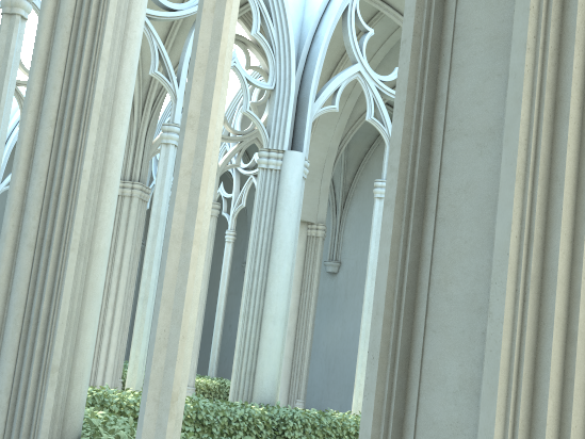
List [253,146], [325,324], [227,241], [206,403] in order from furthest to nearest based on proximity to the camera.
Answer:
[253,146], [325,324], [227,241], [206,403]

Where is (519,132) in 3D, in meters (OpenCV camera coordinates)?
(0.52, -0.20, 2.23)

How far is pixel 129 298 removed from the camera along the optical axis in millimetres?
15770

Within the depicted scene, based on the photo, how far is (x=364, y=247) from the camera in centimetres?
2333

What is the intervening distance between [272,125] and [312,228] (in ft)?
19.9

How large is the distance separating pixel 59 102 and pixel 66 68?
0.21 m

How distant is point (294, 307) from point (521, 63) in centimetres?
1553

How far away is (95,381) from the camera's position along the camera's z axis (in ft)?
50.1

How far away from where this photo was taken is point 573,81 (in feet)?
7.32

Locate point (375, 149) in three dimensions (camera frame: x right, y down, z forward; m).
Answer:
(2.06, -1.74, 23.69)

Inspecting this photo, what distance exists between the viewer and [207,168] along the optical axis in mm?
4184

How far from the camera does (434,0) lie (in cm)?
263

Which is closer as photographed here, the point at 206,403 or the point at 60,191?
the point at 60,191

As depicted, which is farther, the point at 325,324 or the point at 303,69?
the point at 325,324

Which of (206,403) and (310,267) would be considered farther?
(310,267)

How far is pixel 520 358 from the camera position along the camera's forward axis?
216 cm

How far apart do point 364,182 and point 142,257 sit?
9228mm

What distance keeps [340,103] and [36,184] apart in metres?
12.7

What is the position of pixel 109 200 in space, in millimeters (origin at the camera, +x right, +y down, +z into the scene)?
(-1108, -112, 5653)

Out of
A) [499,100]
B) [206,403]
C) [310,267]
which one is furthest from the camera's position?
[310,267]

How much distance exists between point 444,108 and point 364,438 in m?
0.90

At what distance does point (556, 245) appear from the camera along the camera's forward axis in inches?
85.8

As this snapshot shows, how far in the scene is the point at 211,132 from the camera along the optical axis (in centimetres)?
420
